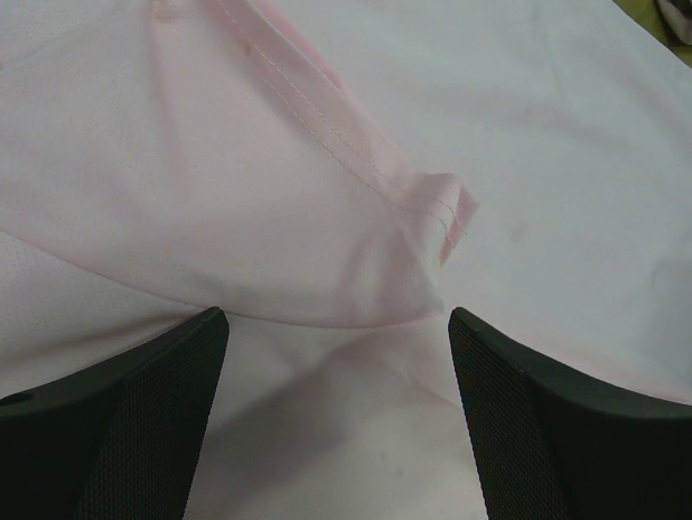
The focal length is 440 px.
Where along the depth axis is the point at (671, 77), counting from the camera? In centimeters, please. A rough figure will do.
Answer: 32 centimeters
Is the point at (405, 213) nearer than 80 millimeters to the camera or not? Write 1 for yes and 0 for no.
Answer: 0
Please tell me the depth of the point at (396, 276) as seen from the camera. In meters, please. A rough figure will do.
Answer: 0.18 meters
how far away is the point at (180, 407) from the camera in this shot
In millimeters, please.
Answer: 111 millimeters
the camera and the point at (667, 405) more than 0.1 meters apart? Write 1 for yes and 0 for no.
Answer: 0
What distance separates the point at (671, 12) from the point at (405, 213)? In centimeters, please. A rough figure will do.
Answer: 31 centimeters
